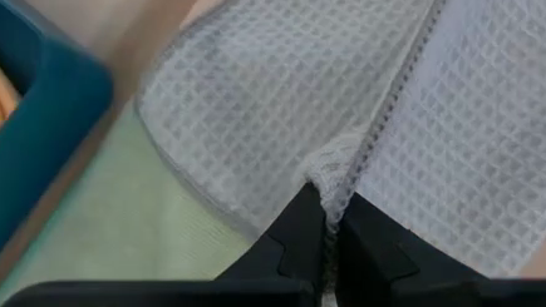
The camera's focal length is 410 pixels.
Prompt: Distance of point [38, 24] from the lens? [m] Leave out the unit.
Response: 0.180

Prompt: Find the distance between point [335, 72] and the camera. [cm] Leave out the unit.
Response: 20.3

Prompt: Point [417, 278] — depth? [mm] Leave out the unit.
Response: 58

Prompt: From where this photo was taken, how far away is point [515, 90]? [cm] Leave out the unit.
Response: 18.9

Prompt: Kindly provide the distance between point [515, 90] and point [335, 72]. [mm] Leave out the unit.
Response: 86

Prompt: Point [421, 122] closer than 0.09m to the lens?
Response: no

